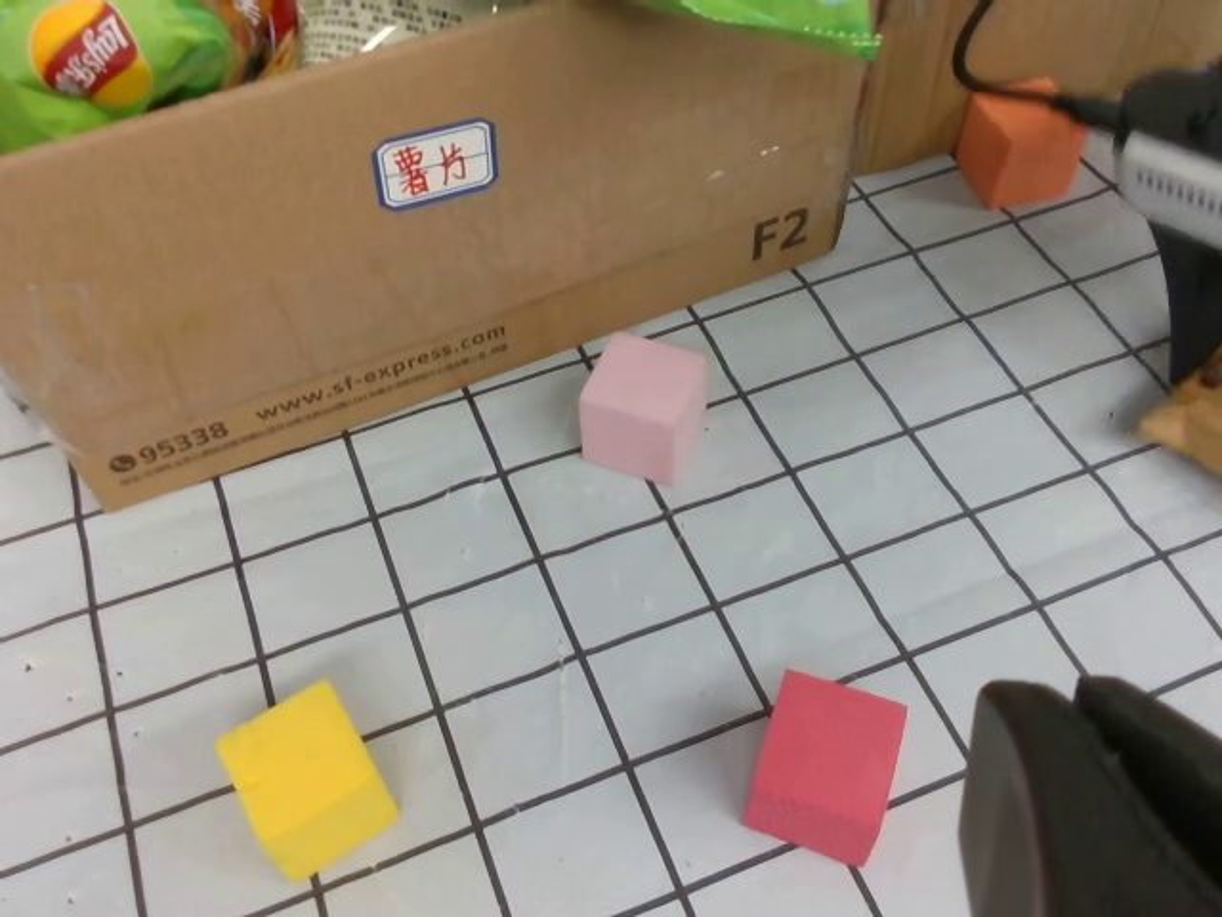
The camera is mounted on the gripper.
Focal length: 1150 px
Looking at the orange cube at x=1016, y=146, how wide is it?
1: 0.8 centimetres 2: 2.7 centimetres 3: 1.4 centimetres 4: 5.1 centimetres
4
Give me the range from the camera to the orange cube at x=1016, y=146.
1: 164.2 centimetres 2: 88.2 centimetres 3: 47.4 centimetres
3
